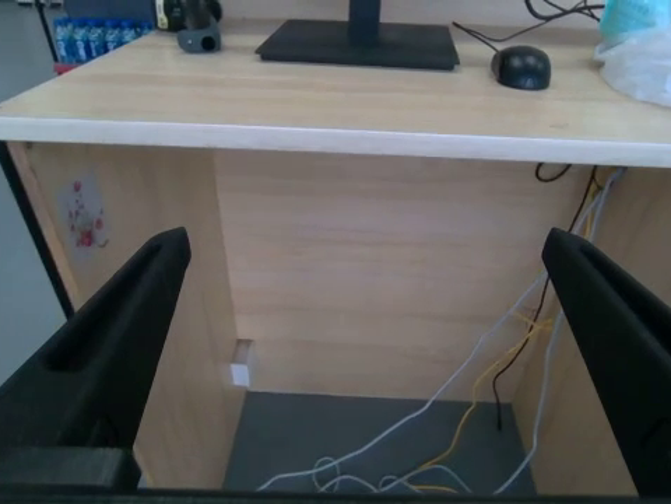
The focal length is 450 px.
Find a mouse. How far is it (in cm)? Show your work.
Location: (522, 63)
Edge pixels: (492, 68), (550, 68)
Span in the image = 550 - 492 = 58 px
Physical span ≈ 5.5 cm
Distance from the camera = focal length · physical span / span in the image = 450 · 5.5 / 58 = 42.7 cm
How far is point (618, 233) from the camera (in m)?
0.786
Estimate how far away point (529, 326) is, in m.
1.063
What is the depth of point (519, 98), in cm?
42.3
